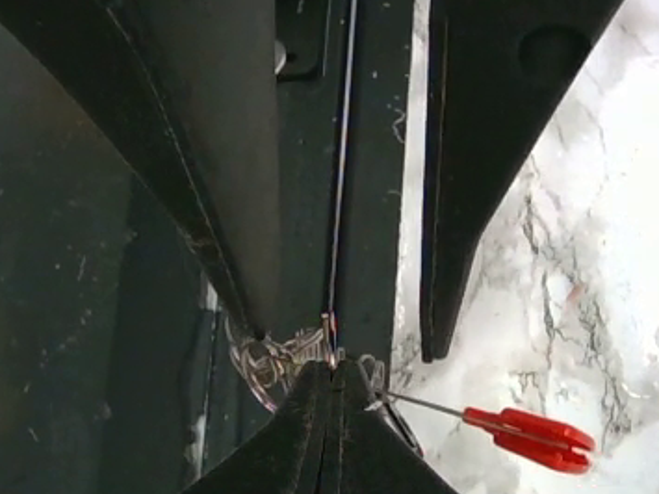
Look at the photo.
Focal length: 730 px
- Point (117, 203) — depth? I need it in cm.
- 43.9 cm.
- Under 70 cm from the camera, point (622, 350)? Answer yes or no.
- Yes.
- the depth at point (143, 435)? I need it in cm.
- 40.3 cm.
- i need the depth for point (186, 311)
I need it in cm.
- 41.1 cm.
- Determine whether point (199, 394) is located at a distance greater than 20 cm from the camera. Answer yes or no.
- Yes.
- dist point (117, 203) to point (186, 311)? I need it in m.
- 0.081 m.
